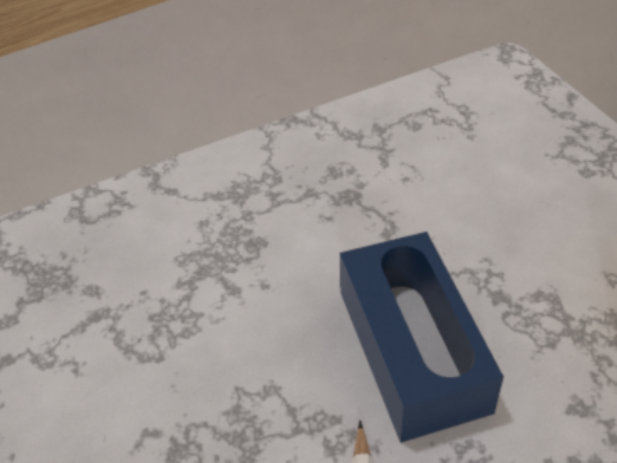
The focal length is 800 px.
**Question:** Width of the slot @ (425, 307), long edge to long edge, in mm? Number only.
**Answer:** 21

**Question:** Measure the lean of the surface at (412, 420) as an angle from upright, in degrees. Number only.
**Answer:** 0

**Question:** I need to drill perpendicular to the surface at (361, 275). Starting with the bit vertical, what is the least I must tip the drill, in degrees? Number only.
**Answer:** 0

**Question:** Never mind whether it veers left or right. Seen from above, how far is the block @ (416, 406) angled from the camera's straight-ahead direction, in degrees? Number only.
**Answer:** 13

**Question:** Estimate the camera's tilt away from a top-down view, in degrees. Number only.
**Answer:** 43

